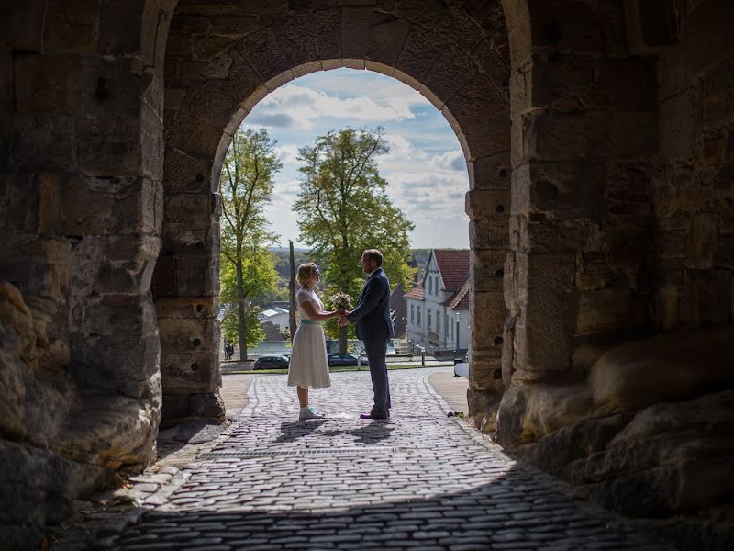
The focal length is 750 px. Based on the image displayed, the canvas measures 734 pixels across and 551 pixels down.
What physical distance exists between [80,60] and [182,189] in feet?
7.01

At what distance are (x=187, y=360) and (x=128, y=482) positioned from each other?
2470 millimetres

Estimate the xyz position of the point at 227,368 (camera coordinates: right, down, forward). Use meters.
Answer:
(-4.16, 2.77, 22.24)

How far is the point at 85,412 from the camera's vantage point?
4.07 meters

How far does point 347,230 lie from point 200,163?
15.6 metres

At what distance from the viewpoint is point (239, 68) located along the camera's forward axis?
6.44 metres

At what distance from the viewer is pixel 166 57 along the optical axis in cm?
633

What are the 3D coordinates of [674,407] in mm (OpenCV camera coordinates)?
(1443, 617, 3490)

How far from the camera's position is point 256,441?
5527mm

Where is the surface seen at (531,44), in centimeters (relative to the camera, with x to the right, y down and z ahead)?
(104, -146, 471)

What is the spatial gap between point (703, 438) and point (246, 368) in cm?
1994

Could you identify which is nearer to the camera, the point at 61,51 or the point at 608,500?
the point at 608,500

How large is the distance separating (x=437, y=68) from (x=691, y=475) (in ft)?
14.7

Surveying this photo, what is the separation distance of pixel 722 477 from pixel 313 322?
4.00 m

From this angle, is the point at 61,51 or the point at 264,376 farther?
the point at 264,376

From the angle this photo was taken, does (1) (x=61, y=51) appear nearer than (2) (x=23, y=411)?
No

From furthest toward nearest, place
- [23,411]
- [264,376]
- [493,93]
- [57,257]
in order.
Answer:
[264,376] → [493,93] → [57,257] → [23,411]

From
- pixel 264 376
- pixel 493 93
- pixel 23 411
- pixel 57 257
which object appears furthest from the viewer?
pixel 264 376

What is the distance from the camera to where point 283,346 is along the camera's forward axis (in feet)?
161

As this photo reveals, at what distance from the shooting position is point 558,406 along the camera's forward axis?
429cm

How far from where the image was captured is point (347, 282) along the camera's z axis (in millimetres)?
21943

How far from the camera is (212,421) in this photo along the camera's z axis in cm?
644

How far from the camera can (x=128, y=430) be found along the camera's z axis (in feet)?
13.7
